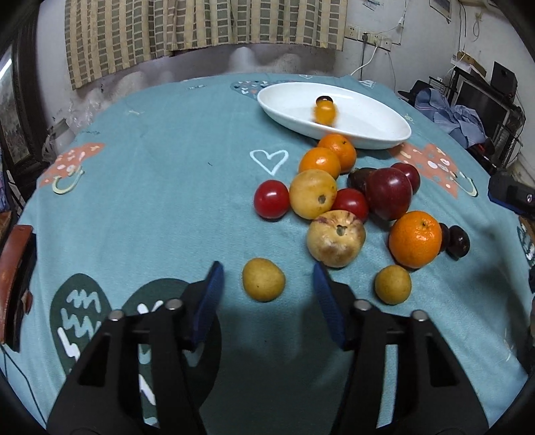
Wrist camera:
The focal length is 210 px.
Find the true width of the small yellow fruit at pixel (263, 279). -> Around 2.8cm
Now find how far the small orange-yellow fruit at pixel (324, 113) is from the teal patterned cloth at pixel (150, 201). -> Around 25.0cm
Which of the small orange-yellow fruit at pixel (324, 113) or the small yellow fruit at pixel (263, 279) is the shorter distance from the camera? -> The small yellow fruit
